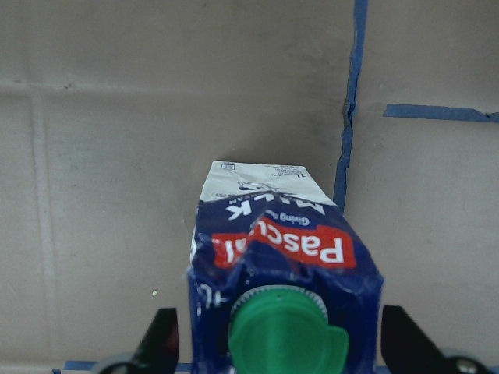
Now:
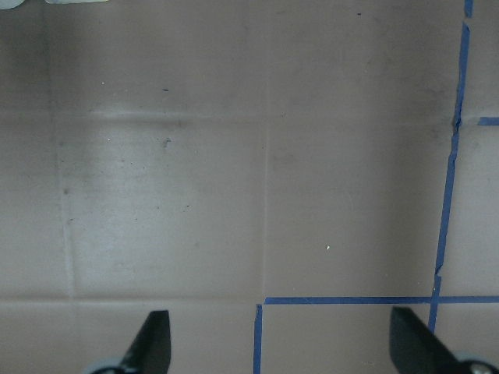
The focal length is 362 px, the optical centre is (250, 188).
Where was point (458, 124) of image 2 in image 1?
[351, 112]
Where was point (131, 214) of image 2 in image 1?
out of view
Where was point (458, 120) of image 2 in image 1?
[352, 106]
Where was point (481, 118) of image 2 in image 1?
[388, 106]
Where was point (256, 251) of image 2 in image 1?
[43, 295]
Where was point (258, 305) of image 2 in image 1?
[55, 371]
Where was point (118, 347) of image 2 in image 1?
out of view
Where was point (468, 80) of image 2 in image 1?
[369, 43]
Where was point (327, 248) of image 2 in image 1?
[153, 294]
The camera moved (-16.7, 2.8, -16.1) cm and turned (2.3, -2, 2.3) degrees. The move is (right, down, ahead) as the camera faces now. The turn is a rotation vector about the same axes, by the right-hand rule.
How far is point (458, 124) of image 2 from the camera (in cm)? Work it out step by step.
In image 1: (351, 112)
Lens distortion: small
Corrected for the turn = (351, 112) rotated by (-2.3, 2, -2.3) degrees = (361, 122)
Shift in x = 361 - 458 = -97 px
Pixels from centre = 361 - 250 = 111 px
Depth = (focal length * move right - pixels from centre * move ahead) / shift = (362 * (-16.7) - 111 * (-16.1)) / (-97) = (-6045.4 - (-1787.1)) / (-97) = -4258.3 / (-97) = 43.9 cm
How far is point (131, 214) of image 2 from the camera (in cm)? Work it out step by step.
In image 1: out of view, so can't triangulate
Depth by eye: about 45.0 cm
